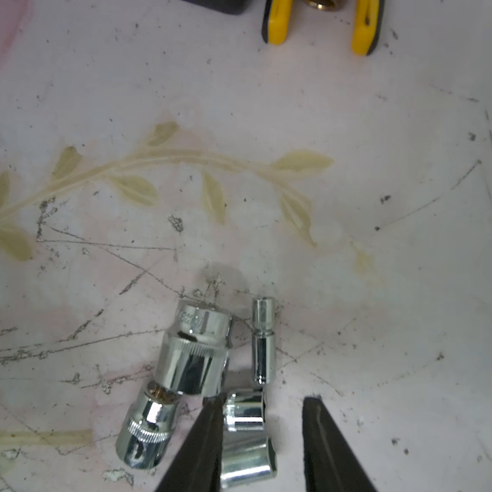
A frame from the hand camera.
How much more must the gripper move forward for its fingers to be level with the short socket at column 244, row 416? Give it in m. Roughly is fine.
0.02 m
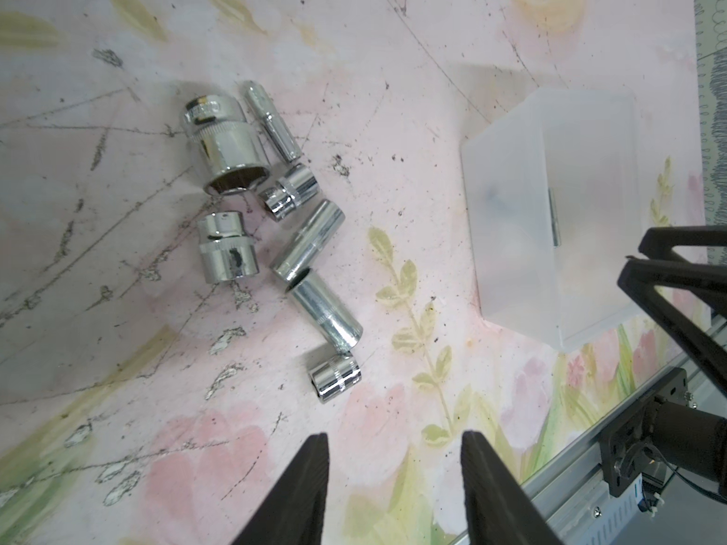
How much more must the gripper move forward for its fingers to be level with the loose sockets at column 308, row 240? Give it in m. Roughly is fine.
0.10 m
